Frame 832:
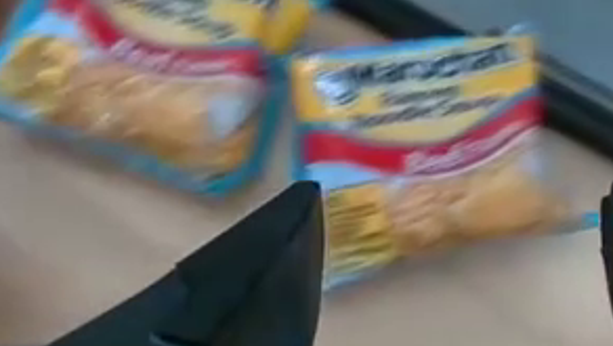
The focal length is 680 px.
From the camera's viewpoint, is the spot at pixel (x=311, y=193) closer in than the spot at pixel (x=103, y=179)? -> yes
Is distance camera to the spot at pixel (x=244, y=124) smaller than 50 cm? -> yes
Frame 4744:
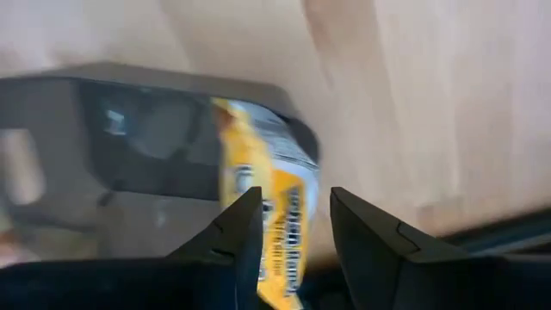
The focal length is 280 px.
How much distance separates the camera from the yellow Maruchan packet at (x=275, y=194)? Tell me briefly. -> The yellow Maruchan packet at (x=275, y=194) sits 15.1 cm from the camera.
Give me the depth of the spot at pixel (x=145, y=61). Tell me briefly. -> Measured from the camera, the spot at pixel (x=145, y=61) is 21.3 cm away.
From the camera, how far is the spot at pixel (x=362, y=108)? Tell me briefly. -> The spot at pixel (x=362, y=108) lies at roughly 23.6 cm from the camera.
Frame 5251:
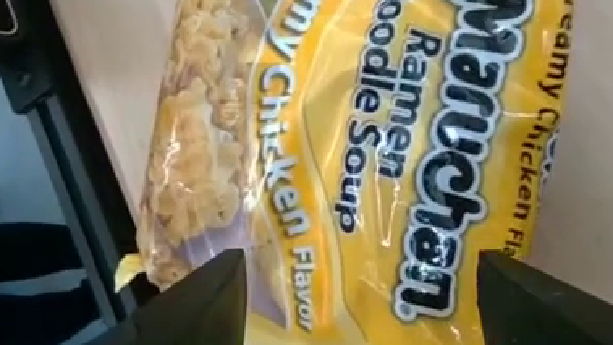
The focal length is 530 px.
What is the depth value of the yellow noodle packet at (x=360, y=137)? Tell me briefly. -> The range from the camera to the yellow noodle packet at (x=360, y=137) is 13.1 cm.
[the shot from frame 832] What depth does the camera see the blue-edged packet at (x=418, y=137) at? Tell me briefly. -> Relative to the camera, the blue-edged packet at (x=418, y=137) sits at a depth of 30.3 cm.
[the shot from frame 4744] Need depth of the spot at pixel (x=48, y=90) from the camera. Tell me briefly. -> From the lens, the spot at pixel (x=48, y=90) is about 22.3 cm away.
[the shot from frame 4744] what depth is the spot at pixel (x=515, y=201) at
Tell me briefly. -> The camera sees the spot at pixel (x=515, y=201) at a depth of 29.3 cm.
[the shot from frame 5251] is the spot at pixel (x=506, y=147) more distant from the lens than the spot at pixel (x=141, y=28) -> no
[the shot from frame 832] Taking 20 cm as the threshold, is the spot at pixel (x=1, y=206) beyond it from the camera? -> yes
